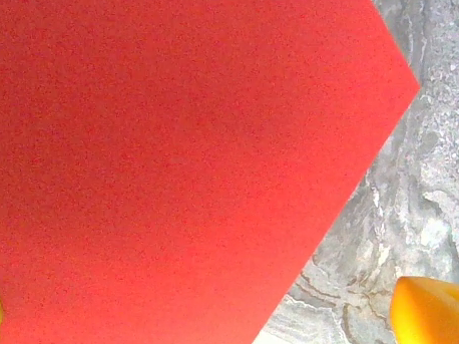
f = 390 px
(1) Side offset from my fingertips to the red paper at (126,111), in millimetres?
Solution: Left: 16 millimetres.
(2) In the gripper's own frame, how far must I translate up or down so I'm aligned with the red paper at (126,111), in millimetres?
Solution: Up: 39 millimetres.
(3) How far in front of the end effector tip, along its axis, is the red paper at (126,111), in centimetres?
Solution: Approx. 2.2 centimetres.
